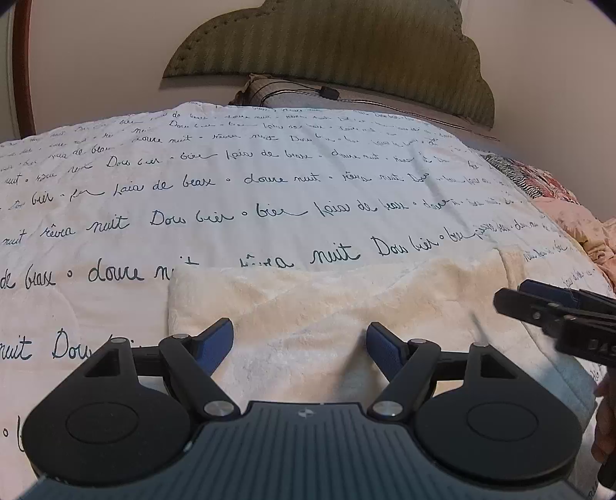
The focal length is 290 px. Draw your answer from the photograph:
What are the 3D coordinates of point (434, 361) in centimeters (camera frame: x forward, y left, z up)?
(8.5, -4.4, -3.5)

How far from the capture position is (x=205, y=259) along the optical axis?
8.57 inches

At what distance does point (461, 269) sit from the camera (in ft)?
0.648

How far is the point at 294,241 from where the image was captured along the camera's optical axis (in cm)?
24.9

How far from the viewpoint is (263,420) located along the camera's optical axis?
2.27 inches

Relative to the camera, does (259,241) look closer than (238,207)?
Yes

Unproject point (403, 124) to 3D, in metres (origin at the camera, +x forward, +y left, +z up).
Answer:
(0.637, -0.249, 0.335)

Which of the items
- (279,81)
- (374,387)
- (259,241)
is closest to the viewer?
(374,387)

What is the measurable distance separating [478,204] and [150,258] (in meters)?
0.453

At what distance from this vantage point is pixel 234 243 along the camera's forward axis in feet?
0.775

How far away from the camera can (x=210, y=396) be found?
0.066 metres

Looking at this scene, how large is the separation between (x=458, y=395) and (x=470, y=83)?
205.2 cm

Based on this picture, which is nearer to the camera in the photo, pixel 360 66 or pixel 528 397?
pixel 528 397

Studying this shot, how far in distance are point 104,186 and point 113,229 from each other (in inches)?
3.62

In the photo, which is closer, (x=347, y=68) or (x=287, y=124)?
(x=287, y=124)

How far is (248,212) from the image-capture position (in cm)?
27.0

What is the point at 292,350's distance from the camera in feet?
0.449

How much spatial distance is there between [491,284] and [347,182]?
0.214m

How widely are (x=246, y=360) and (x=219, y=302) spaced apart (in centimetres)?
3.7

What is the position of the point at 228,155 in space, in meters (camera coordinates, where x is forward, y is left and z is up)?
(0.349, 0.098, 0.134)

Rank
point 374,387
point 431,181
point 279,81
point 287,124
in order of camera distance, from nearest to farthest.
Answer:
point 374,387 < point 431,181 < point 287,124 < point 279,81

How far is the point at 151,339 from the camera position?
15.8 centimetres

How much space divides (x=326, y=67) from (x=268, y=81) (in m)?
0.352
